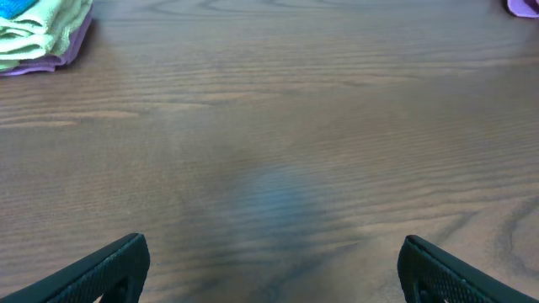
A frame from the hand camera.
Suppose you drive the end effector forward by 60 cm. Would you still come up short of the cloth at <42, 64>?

no

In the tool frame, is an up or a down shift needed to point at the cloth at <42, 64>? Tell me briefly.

The gripper should go up.

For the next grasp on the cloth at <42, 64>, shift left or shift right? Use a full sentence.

From the hand's current position, the cloth at <42, 64> is to the left.

